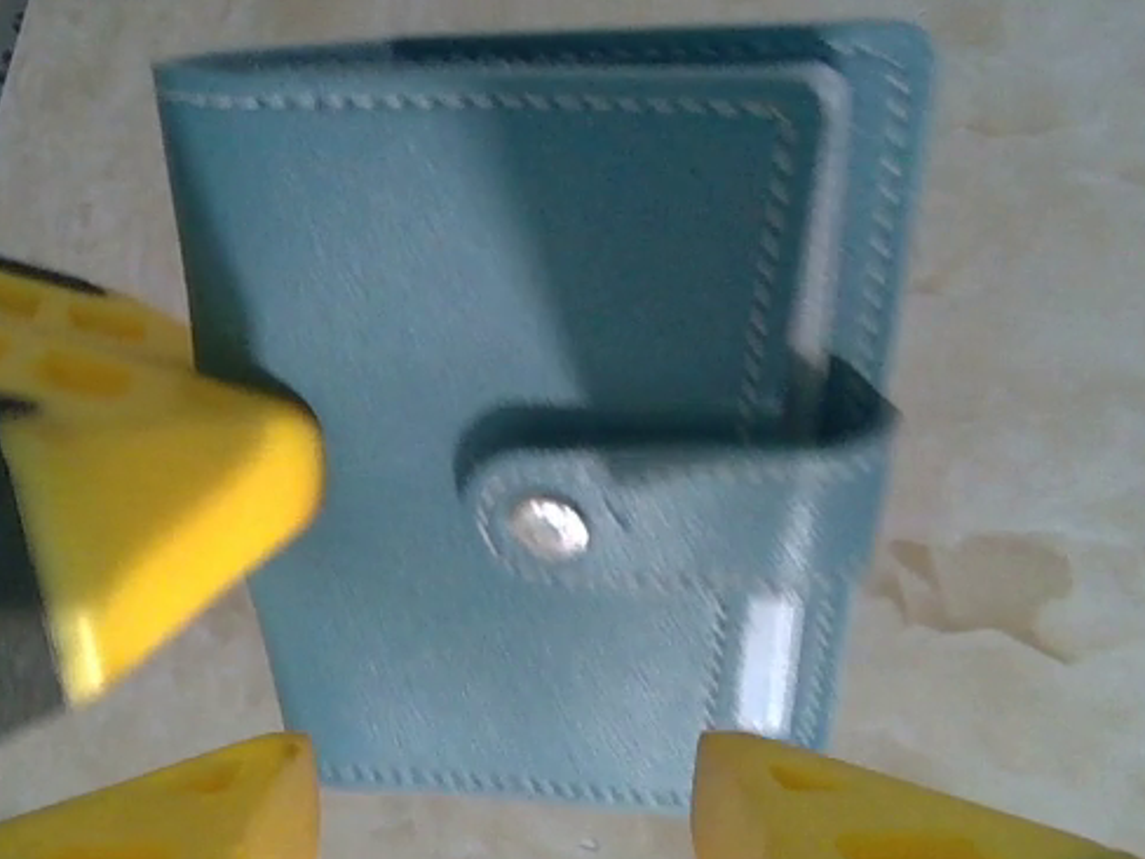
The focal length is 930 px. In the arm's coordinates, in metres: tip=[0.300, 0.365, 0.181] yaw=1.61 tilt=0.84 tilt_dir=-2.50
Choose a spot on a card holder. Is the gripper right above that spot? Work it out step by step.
Card holder: at (571, 280)
Where the gripper would land: (665, 738)
Offset right in the image ≈ 0.008 m (measured in the arm's xy plane; from this camera angle, the point appears left of the landing spot)
Offset up in the image ≈ 0.052 m
Image right, in the arm's axes = (cos(yaw), sin(yaw)) = (cos(1.61), sin(1.61)) = (-0.039, 0.999)
Image up, in the arm's axes = (-sin(yaw), cos(yaw)) = (-0.999, -0.039)
Move = offset right × image right + offset up × image up = 0.008 × (-0.039, 0.999) + 0.052 × (-0.999, -0.039) = (-0.052, 0.006) m
New position = tip + move = (0.300, 0.365) + (-0.052, 0.006) = (0.248, 0.371) m
Length of the move = √((-0.052)² + 0.006²) = 0.052 m
Lined up (within 0.02 m)? 0.052 ≥ 0.02, so no
